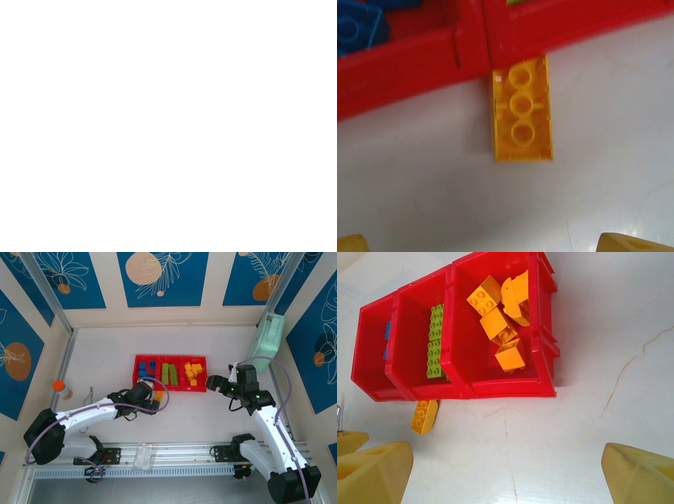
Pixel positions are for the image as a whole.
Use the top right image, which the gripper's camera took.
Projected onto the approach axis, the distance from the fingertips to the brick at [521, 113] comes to 7.0cm.
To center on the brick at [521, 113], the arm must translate right.
